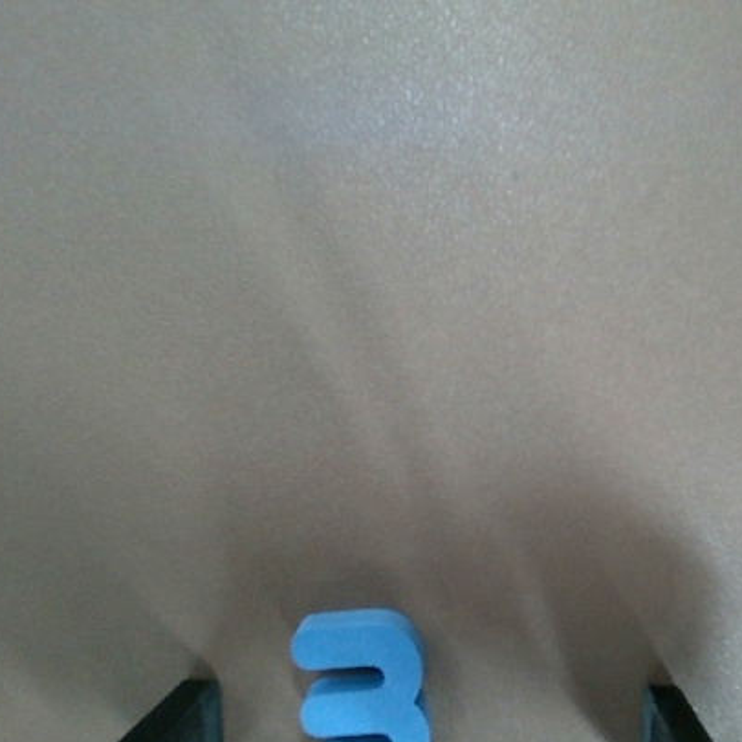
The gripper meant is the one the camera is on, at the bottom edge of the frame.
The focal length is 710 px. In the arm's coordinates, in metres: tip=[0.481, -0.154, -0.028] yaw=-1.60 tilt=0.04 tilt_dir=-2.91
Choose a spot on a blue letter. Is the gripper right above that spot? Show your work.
Blue letter: at (365, 708)
Where the gripper would land: (433, 716)
Gap right in the image: about -0.010 m
Gap up in the image: about 0.017 m
Image right, in the arm's axes = (cos(yaw), sin(yaw)) = (cos(-1.60), sin(-1.60)) = (-0.029, -1.000)
Image up, in the arm's axes = (-sin(yaw), cos(yaw)) = (1.000, -0.029)
Move = gap right * image right + gap up * image up = -0.010 * (-0.029, -1.000) + 0.017 * (1.000, -0.029) = (0.017, 0.010) m
Goal = tip + move = (0.481, -0.154) + (0.017, 0.010) = (0.498, -0.144) m
Distance to move = sqrt(0.017^2 + 0.010^2) = 0.01972 m
Lined up (within 0.02 m)? 0.01972 < 0.02, so yes
